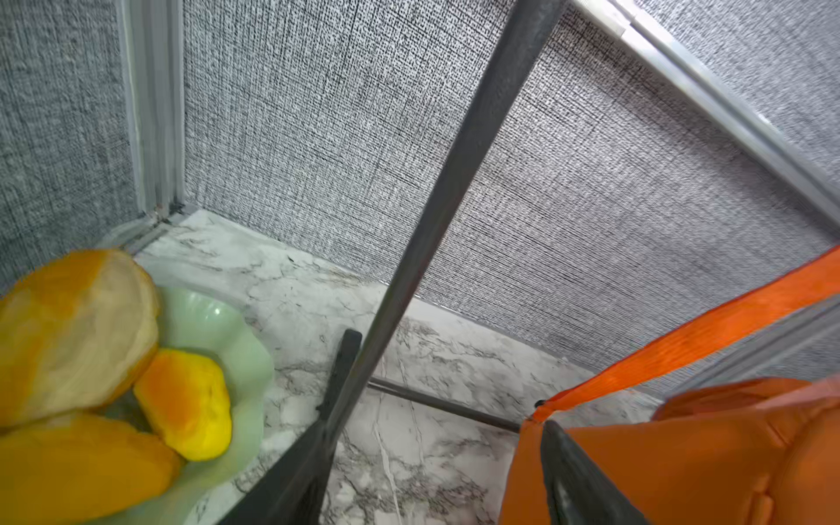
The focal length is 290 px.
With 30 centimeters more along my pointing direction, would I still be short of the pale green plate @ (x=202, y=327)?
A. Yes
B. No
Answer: B
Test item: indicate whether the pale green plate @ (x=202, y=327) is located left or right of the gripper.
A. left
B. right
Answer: A
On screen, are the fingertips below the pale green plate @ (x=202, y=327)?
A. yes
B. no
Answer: A
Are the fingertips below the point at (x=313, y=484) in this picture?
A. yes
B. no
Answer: B
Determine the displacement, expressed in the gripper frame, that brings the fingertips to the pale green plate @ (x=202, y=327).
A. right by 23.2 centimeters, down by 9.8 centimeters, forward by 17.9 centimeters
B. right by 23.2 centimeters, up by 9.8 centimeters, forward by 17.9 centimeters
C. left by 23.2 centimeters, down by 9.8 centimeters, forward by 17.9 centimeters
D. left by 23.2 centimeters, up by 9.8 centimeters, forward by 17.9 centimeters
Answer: C
